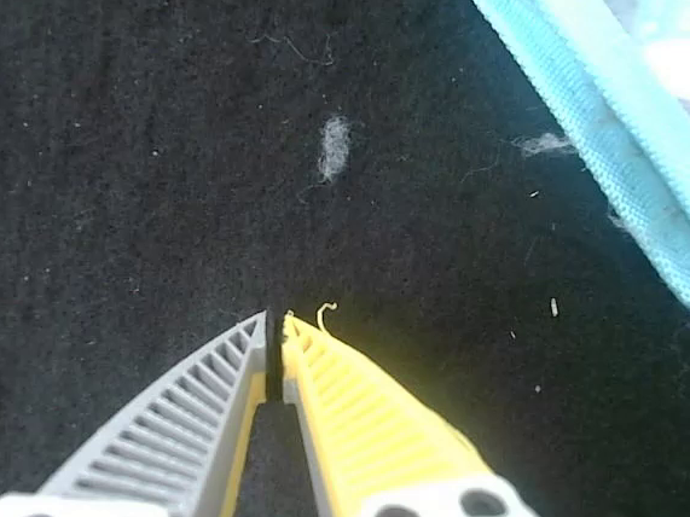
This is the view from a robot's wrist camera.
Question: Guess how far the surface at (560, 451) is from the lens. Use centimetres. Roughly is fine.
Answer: 14 cm.

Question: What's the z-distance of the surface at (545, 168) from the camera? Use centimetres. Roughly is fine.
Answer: 14 cm.

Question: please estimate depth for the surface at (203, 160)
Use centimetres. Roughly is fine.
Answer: 15 cm.

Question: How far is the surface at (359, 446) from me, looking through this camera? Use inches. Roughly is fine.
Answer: 4 in.

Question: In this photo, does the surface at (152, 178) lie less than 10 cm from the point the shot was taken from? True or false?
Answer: False.

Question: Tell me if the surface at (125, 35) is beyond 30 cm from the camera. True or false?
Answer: False.

